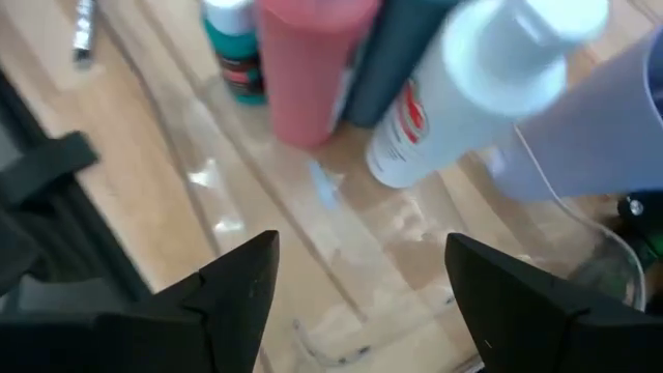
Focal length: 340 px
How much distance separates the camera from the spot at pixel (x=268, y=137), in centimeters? 25.0 cm
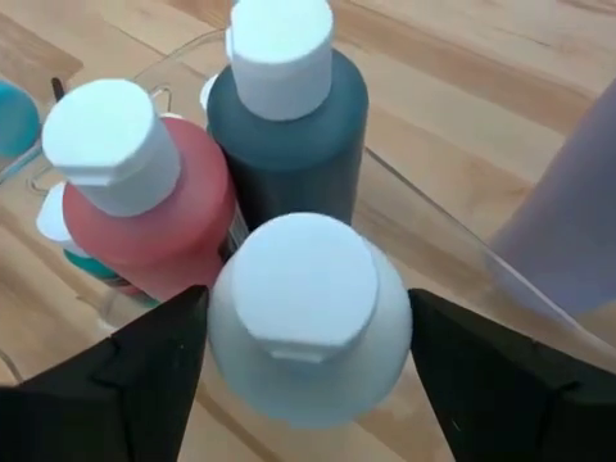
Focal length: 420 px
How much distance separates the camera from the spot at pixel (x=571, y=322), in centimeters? 23.2 cm
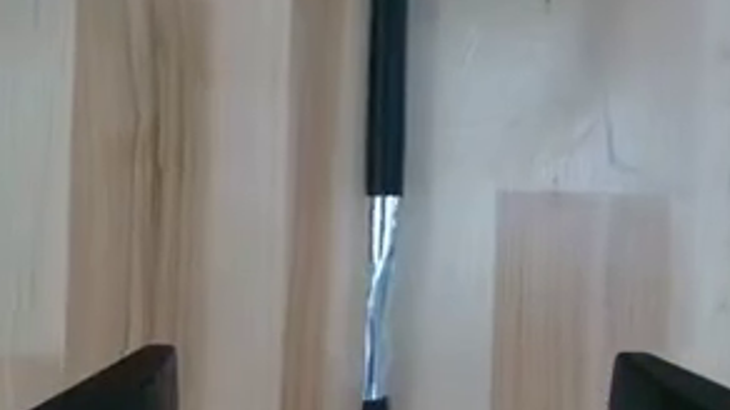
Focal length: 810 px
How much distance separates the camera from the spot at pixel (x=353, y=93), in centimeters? 16.8 cm
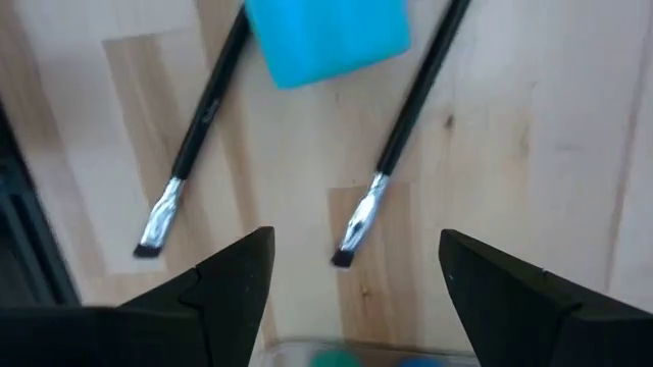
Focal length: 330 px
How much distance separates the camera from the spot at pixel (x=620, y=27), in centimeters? 12.7 cm
